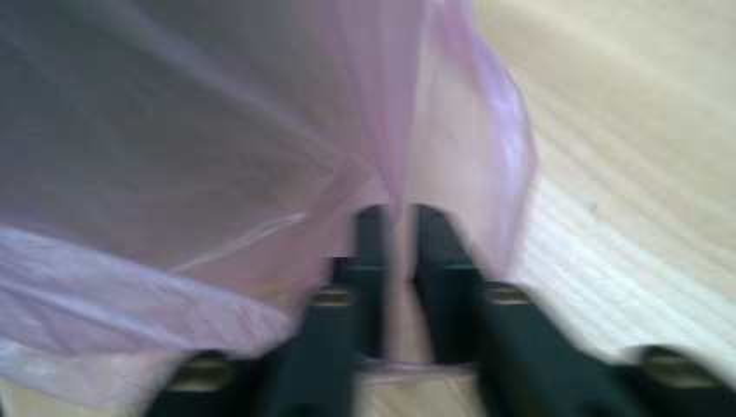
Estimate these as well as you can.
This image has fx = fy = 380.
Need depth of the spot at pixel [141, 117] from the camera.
Roughly 18.5 centimetres
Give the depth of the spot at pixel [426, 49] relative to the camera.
Roughly 19.3 centimetres
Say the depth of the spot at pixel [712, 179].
Roughly 15.7 centimetres
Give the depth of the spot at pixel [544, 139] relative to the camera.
Roughly 17.2 centimetres
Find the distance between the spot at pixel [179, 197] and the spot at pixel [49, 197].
Roughly 5.9 centimetres
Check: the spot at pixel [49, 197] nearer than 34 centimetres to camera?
Yes
